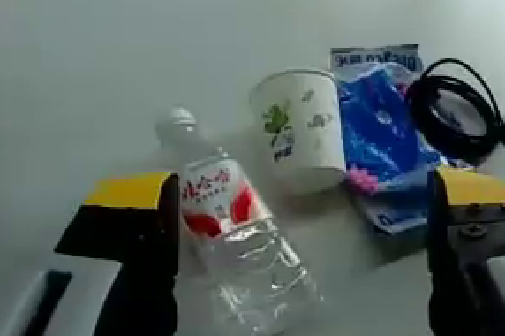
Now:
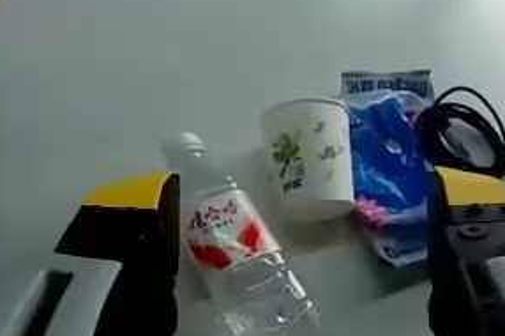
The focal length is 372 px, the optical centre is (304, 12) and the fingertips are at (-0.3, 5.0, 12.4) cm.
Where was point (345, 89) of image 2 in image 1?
[334, 64]
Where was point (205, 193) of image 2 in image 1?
[197, 164]
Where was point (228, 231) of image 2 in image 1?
[220, 199]
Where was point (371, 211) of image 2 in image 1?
[363, 180]
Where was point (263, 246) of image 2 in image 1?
[255, 213]
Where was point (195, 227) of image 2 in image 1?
[187, 197]
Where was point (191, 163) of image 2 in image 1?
[183, 138]
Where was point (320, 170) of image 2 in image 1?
[310, 139]
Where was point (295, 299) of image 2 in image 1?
[288, 267]
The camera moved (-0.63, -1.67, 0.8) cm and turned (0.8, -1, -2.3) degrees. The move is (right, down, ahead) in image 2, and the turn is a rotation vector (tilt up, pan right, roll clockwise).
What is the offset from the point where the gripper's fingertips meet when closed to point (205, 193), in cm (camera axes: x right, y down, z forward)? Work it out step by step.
Same point in image 1: (197, 164)
Lens distortion: too large to triangulate
Estimated depth ≈ 21.4 cm
Right of the camera ≈ -6.4 cm
Down from the camera ≈ 11.6 cm
From the fingertips = (right, down, depth) - fingertips = (-6.4, 11.6, 21.4) - (-0.3, 5.0, 12.4) = (-6.1, 6.6, 9.0) cm
Between the fingers? no
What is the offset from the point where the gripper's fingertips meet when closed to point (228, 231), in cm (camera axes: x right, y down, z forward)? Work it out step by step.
Same point in image 1: (220, 199)
Lens distortion: too large to triangulate
Estimated depth ≈ 18.7 cm
Right of the camera ≈ -4.4 cm
Down from the camera ≈ 12.7 cm
From the fingertips = (right, down, depth) - fingertips = (-4.4, 12.7, 18.7) - (-0.3, 5.0, 12.4) = (-4.1, 7.7, 6.3) cm
Between the fingers? no
